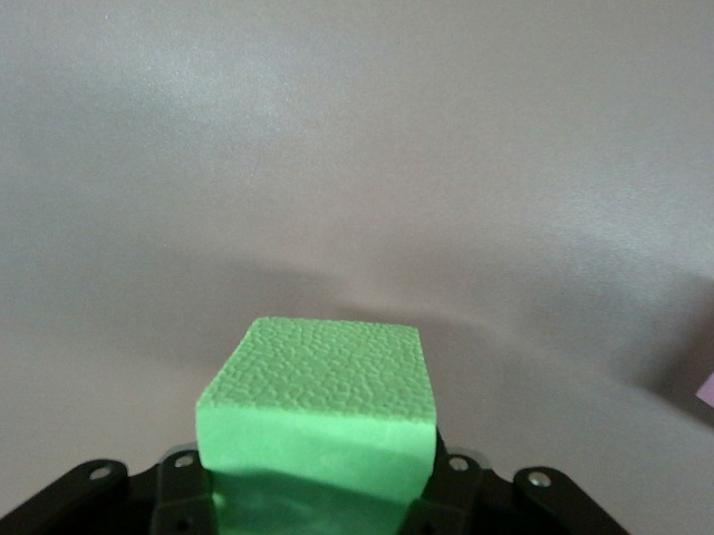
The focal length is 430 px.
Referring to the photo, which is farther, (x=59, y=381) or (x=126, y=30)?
(x=59, y=381)

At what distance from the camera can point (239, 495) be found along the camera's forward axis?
10.8 centimetres

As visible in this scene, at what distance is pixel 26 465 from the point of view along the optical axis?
0.858ft

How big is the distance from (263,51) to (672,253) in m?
0.218

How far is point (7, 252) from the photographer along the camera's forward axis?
0.768 ft

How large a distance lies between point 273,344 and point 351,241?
0.305ft

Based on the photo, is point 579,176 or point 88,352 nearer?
point 579,176

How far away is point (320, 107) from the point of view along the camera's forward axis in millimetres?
206

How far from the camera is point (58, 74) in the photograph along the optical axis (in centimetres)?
21.3

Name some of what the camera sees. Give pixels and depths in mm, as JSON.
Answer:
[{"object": "green block", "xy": [318, 401], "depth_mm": 106}]

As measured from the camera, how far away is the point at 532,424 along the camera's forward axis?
0.230 metres

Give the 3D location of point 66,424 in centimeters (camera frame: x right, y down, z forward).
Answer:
(-17.4, 9.0, 25.3)

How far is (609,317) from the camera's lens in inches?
8.47

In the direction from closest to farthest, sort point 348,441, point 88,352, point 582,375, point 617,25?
1. point 348,441
2. point 617,25
3. point 582,375
4. point 88,352

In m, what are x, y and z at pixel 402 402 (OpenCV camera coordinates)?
(0.010, 0.033, 0.108)

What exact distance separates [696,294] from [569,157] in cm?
9.3

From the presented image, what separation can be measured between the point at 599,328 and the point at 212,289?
0.658ft

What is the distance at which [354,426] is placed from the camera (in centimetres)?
10.1
